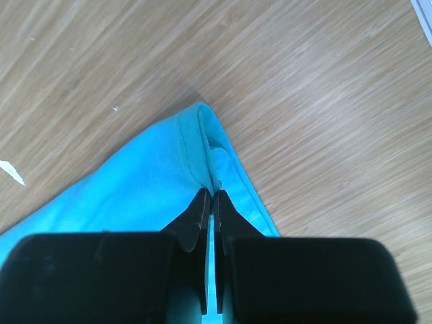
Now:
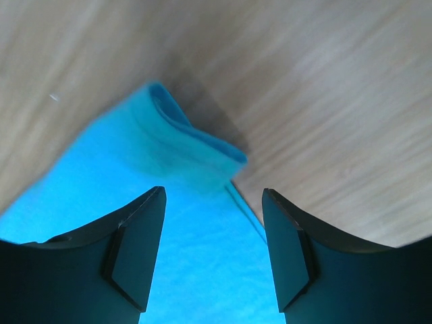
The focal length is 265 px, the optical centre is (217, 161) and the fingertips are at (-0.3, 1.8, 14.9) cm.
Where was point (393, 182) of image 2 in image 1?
[379, 194]
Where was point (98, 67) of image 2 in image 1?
[158, 87]
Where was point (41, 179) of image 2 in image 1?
[88, 176]
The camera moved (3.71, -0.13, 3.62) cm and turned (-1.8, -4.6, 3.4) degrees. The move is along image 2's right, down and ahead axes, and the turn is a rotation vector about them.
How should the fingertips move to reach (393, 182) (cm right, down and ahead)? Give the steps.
Same point in image 1: (379, 194)
Lens distortion: small
Without the rotation = (379, 194) rotated by (1.8, 4.6, -3.4) degrees = (411, 176)
Disparity in x = 411 - 393 = 18 px
Pixels from centre = 411 - 217 = 194 px
Depth = (focal length · move right - pixels from centre · move ahead) / disparity = (265 · 3.71 - 194 · 3.62) / 18 = (983.15 - 702.28) / 18 = 280.87 / 18 = 15.6 cm
Right of the camera = (x - centre x) · depth / focal length = (393 - 217) · 15.6 / 265 = 10.4 cm
Down from the camera = (y - centre y) · depth / focal length = (182 - 161) · 15.6 / 265 = 1.2 cm
Offset = (right, down, depth) - fingertips = (10.4, 1.2, 15.6) - (-0.3, 1.8, 14.9) = (10.7, -0.6, 0.7) cm
Would closing now pinch that exact spot? no
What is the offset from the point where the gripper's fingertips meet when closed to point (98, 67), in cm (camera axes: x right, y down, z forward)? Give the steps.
Same point in image 1: (158, 87)
Lens distortion: small
Without the rotation = (158, 87) rotated by (1.8, 4.6, -3.4) degrees = (175, 82)
Disparity in x = 175 - 98 = 77 px
Pixels from centre = 175 - 217 = -42 px
Depth = (focal length · move right - pixels from centre · move ahead) / disparity = (265 · 3.71 - (-42) · 3.62) / 77 = (983.15 - (-152.04)) / 77 = 1135.19 / 77 = 14.7 cm
Right of the camera = (x - centre x) · depth / focal length = (98 - 217) · 14.7 / 265 = -6.6 cm
Down from the camera = (y - centre y) · depth / focal length = (67 - 161) · 14.7 / 265 = -5.2 cm
Offset = (right, down, depth) - fingertips = (-6.6, -5.2, 14.7) - (-0.3, 1.8, 14.9) = (-6.3, -7.0, -0.2) cm
Would closing now pinch that exact spot? no
